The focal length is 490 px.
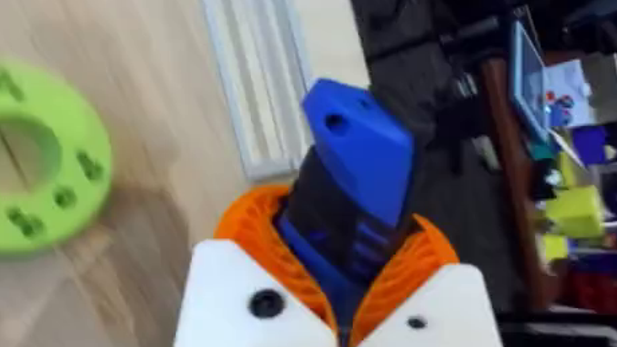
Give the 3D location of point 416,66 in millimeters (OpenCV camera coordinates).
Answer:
(602, -598, 2705)

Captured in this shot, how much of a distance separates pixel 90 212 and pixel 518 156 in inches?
46.68

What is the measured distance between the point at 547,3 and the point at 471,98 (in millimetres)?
2252

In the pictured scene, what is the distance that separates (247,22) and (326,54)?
0.199 ft

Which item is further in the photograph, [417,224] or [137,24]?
[137,24]

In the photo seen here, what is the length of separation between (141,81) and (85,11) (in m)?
0.046

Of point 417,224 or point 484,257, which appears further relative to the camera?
point 484,257

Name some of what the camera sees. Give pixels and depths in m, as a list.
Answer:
- screwdriver (353, 192): 0.149 m

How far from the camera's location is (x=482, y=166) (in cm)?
317.8

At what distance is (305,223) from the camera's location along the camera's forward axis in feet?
0.523

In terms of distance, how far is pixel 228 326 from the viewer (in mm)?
148

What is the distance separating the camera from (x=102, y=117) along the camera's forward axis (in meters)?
0.273

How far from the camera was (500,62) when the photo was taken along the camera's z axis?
126.1 centimetres

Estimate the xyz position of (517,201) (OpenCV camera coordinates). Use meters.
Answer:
(0.530, 0.072, 1.218)

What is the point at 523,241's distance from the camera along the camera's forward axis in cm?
123.0

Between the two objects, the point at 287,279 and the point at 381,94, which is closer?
the point at 381,94

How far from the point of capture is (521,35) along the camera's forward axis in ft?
4.462

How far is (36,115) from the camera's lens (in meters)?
0.227
